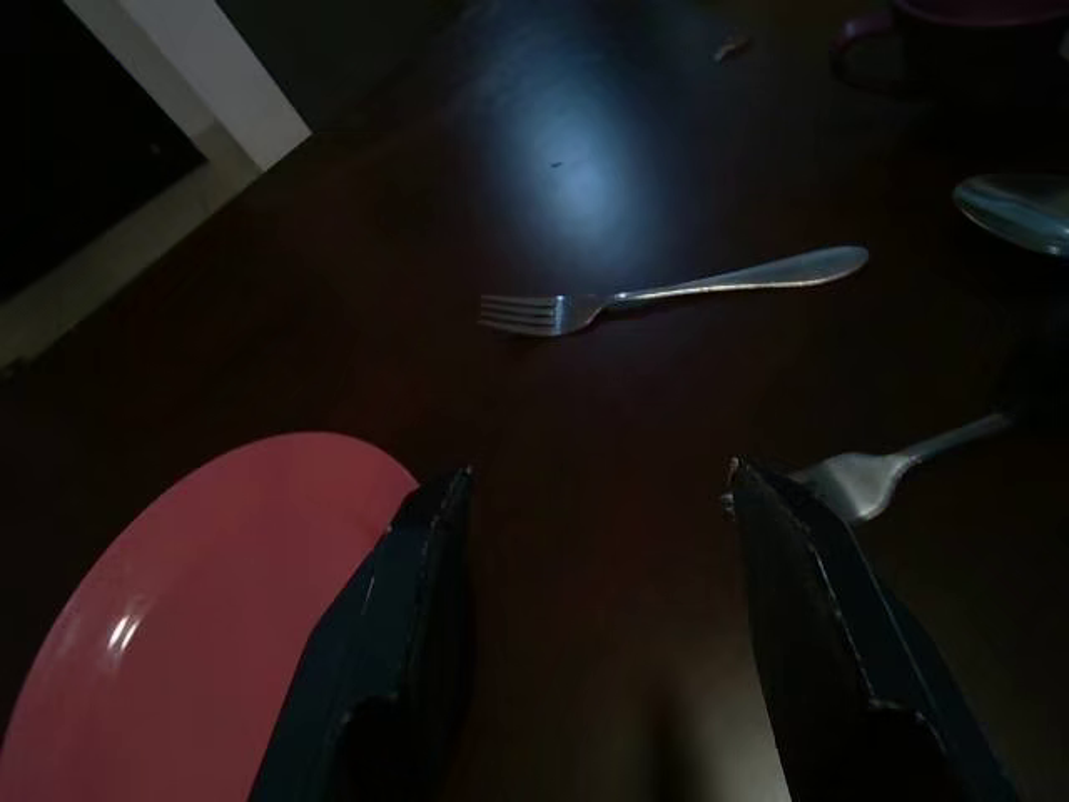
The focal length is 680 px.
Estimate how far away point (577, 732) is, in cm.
21.2
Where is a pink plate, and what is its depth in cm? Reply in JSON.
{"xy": [154, 692], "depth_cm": 29.0}
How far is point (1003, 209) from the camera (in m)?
0.254
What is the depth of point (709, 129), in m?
0.358
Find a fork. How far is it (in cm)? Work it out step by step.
Location: (552, 316)
Endpoints: (478, 321), (857, 269)
Size in pixels = √((857 − 478)² + (321 − 269)²) = 383 px
Actual size ≈ 17.2 cm
Distance = focal length × actual size / size in pixels = 680 × 17.2 / 383 = 30.5 cm
